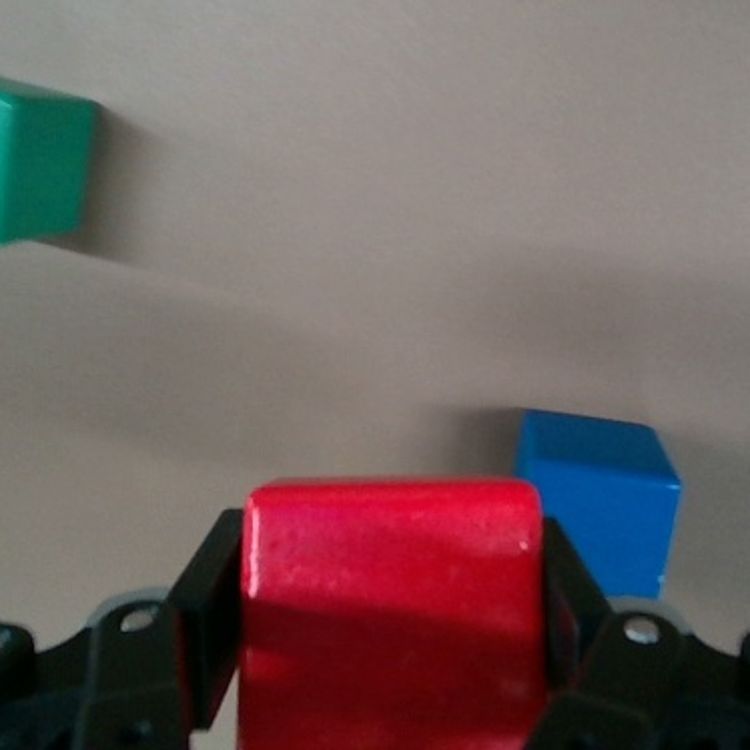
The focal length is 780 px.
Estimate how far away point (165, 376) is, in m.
0.304
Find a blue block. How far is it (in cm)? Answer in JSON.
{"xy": [602, 474], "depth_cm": 24.9}
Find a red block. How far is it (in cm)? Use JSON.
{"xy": [394, 594], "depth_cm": 12.7}
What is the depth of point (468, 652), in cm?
12.6
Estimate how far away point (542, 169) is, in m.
0.281
